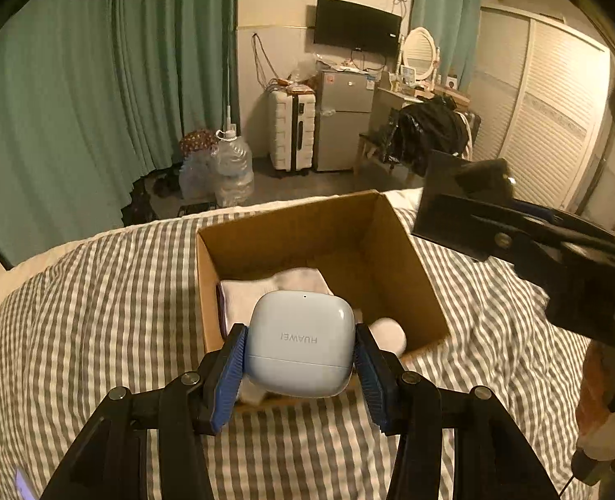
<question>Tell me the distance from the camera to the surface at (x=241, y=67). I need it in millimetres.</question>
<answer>1306</answer>
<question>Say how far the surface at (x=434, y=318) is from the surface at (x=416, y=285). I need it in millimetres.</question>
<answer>35</answer>
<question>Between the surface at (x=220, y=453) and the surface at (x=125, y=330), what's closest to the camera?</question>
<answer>surface at (x=220, y=453)</answer>
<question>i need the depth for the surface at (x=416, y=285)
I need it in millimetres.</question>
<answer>208</answer>
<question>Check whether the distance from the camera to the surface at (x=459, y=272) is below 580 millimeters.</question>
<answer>yep</answer>
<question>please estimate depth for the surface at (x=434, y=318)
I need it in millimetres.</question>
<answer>185</answer>
